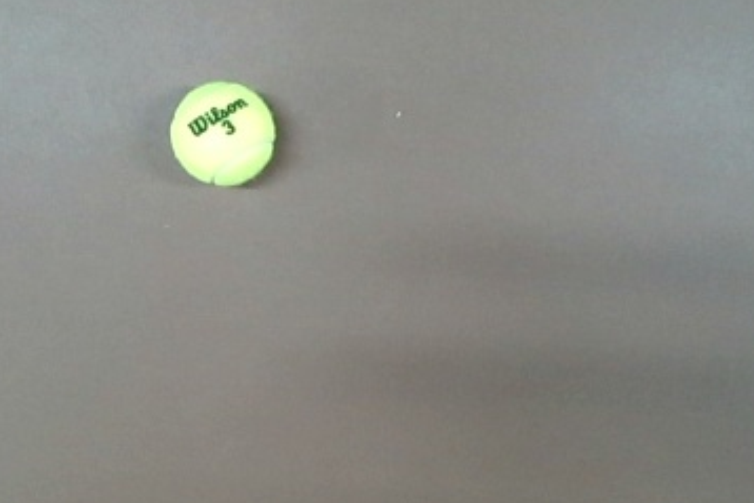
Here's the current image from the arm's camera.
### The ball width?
0.067 m

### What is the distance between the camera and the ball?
0.524 m

